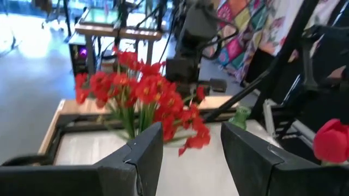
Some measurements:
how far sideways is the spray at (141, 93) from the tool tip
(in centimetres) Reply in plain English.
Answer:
Taken left-right from the claw, the spray at (141, 93) is located 6.0 centimetres left.
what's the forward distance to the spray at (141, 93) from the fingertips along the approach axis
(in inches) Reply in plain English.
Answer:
Projected onto the approach axis, the distance from the fingertips to the spray at (141, 93) comes to 5.6 inches.
